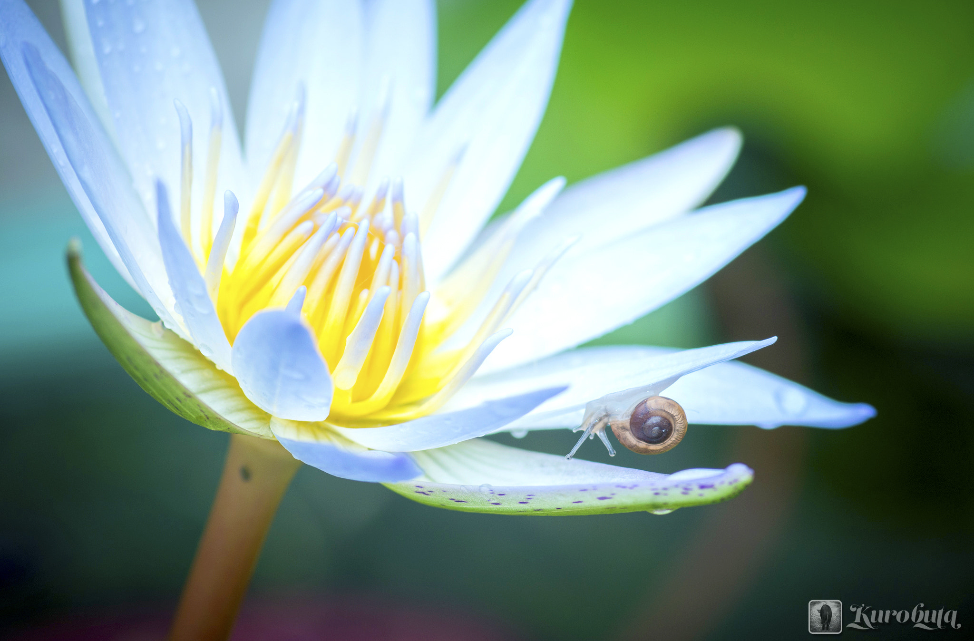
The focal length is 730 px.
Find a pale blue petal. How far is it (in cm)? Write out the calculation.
Position in the image: (691, 392)
Edge pixels: (474, 380), (875, 412)
Span in the image = sqrt((875 - 474)^2 + (412 - 380)^2) = 402 px
True span: about 5.1 cm
Distance = focal length * true span / span in the image = 730 * 5.1 / 402 = 9.3 cm
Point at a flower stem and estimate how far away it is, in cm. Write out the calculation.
Position in the image: (232, 538)
Edge pixels: (195, 639), (269, 441)
Span in the image = sqrt((269 - 195)^2 + (639 - 441)^2) = 211 px
True span: about 2.5 cm
Distance = focal length * true span / span in the image = 730 * 2.5 / 211 = 8.6 cm
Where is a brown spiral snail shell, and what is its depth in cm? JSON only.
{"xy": [652, 426], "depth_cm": 7.8}
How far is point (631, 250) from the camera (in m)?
0.111
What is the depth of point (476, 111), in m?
0.124
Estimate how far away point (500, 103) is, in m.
0.124
